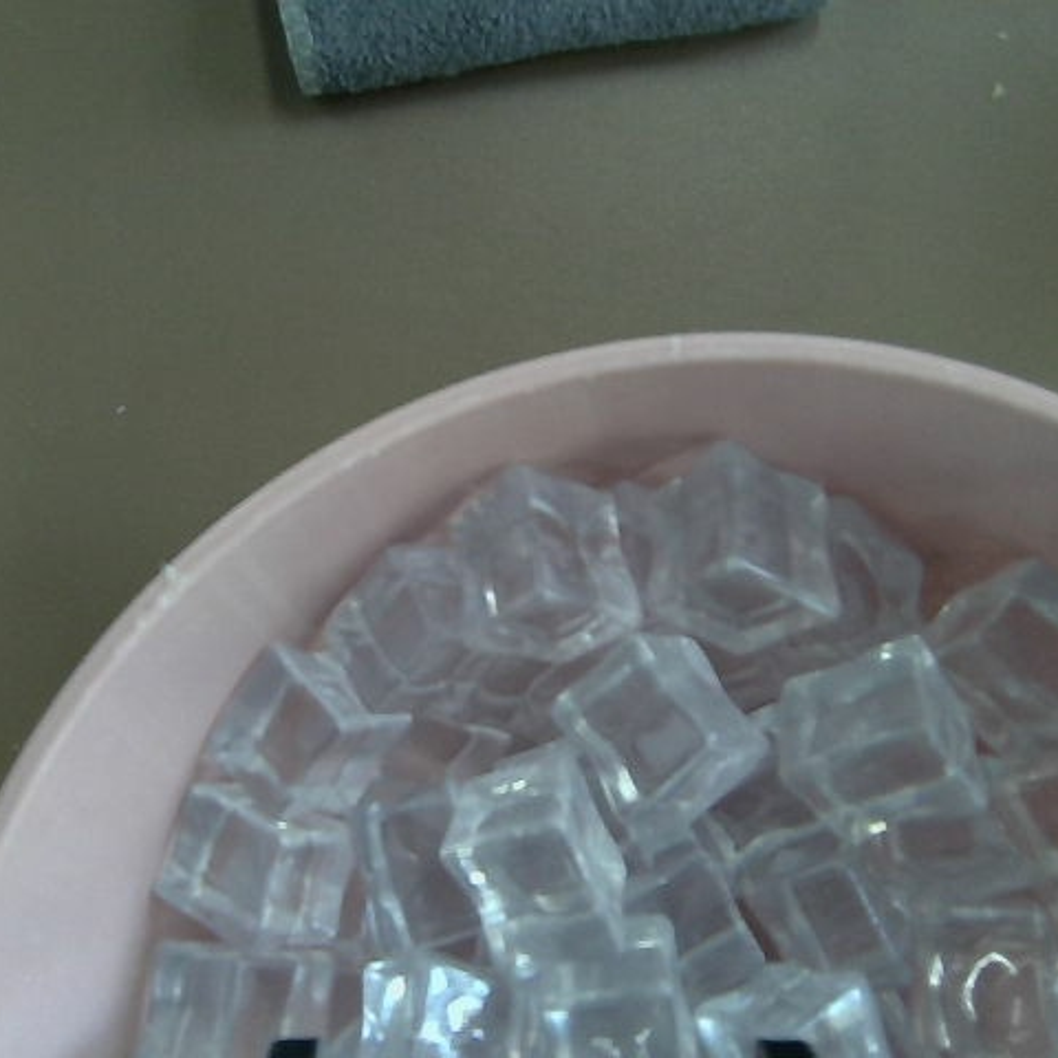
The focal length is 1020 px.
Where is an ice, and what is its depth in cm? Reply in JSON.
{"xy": [790, 1003], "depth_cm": 15.0}
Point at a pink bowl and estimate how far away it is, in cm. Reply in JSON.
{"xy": [981, 463], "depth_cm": 13.6}
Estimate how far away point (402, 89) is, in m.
0.23
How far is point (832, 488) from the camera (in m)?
0.15
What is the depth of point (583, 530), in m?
0.16
